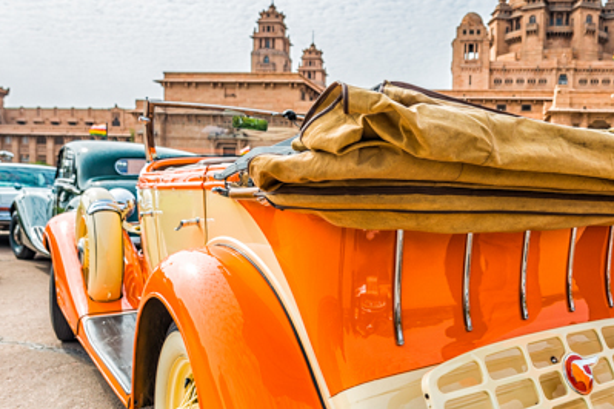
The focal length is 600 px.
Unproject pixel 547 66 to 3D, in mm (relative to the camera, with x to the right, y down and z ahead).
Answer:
(24780, -14248, 58881)

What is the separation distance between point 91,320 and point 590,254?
2.71 meters

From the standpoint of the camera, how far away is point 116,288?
3.67 meters

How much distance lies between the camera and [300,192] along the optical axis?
5.11ft

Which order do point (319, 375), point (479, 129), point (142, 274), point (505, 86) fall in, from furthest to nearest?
point (505, 86)
point (142, 274)
point (319, 375)
point (479, 129)

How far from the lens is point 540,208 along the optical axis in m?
1.72

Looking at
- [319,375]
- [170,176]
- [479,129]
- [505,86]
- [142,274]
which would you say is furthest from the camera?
[505,86]

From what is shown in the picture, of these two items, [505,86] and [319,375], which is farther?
[505,86]

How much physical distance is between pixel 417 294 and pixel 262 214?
54cm

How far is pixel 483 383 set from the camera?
5.40 feet

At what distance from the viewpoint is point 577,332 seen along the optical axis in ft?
6.20

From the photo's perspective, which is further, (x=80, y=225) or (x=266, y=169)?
(x=80, y=225)

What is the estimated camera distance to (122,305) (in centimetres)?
384

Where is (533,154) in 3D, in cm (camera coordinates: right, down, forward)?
(58, -13, 147)

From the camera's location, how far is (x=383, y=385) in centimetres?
170

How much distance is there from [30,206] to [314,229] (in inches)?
345

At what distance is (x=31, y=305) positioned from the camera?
647 centimetres

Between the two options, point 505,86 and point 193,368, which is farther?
point 505,86

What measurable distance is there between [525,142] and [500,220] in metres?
0.32

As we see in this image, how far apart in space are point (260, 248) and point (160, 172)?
6.02 ft

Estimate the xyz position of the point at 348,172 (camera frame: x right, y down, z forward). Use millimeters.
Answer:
(107, -73, 1434)

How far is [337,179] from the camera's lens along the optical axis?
1.46 metres

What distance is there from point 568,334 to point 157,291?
143 centimetres
